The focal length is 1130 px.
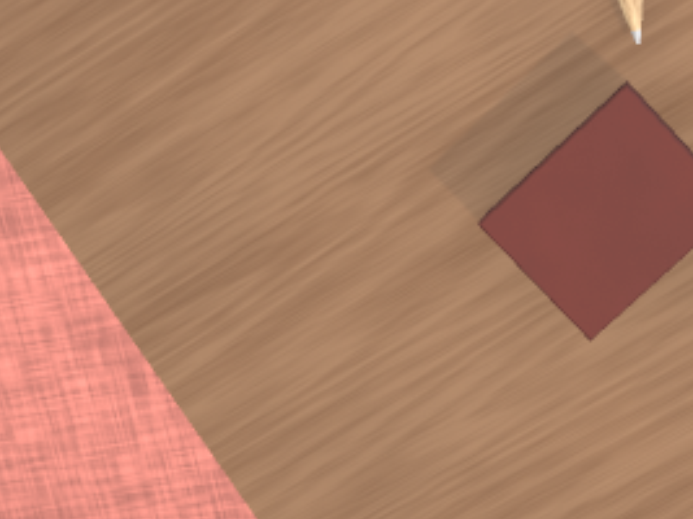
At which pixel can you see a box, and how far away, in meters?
(608, 211), 0.334 meters

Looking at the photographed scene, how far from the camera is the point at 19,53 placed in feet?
1.30

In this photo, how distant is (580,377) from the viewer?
0.37 meters

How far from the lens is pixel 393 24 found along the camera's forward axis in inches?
14.29

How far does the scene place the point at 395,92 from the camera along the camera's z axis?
1.205 feet
